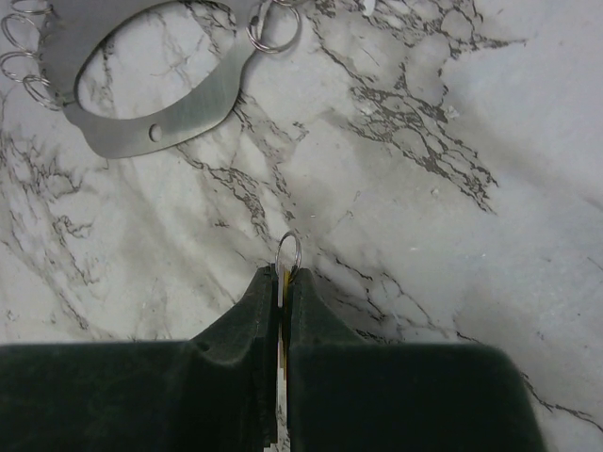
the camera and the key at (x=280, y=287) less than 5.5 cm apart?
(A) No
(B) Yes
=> (A)
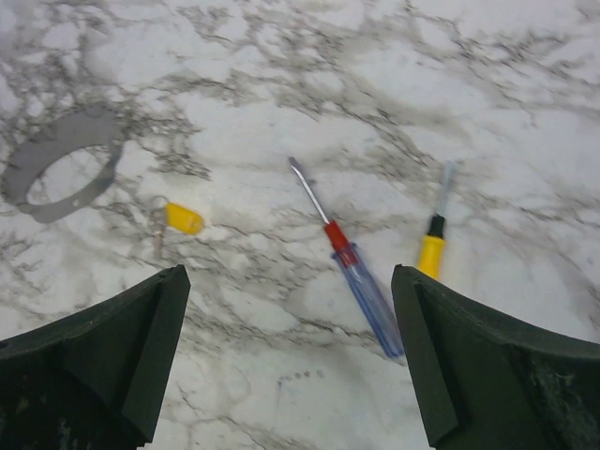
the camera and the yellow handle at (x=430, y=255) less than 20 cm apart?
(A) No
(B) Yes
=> (A)
